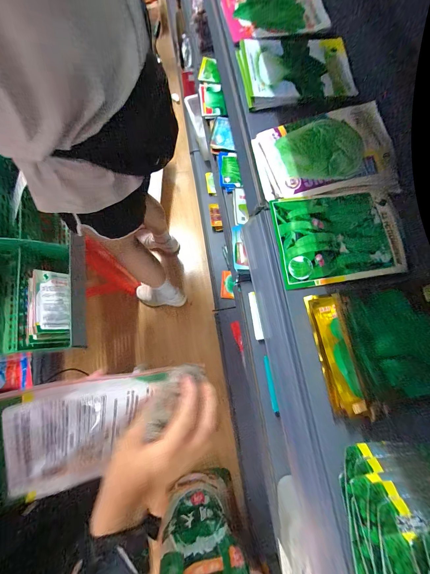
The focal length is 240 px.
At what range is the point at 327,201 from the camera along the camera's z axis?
1.139 feet

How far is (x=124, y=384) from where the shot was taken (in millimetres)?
232

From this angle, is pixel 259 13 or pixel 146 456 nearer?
pixel 146 456

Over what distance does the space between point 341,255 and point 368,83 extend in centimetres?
68.3

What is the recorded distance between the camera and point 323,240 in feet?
1.09

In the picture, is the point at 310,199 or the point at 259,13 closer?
the point at 310,199

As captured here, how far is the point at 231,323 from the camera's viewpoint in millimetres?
1047

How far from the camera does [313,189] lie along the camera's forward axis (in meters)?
0.35

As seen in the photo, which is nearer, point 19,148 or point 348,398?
point 348,398

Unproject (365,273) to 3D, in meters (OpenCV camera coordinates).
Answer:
(0.201, -0.018, 0.325)

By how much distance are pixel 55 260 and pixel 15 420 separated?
649mm

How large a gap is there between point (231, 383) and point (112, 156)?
34.88 inches

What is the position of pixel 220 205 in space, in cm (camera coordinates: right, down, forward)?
(2.6, -38.4, 114.5)

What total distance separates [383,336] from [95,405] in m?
0.32

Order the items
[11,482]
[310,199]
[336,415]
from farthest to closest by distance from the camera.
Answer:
[310,199], [336,415], [11,482]

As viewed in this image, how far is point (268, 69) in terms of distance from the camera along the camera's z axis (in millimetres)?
411

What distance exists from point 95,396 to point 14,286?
68.6 centimetres

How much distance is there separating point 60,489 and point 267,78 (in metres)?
0.62

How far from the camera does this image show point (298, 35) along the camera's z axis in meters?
0.47

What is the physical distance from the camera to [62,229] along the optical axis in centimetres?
81.1

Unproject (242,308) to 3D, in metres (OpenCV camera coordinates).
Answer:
(0.116, 0.093, 1.031)

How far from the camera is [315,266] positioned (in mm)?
325

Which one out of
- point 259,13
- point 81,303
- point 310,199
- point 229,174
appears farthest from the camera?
point 81,303
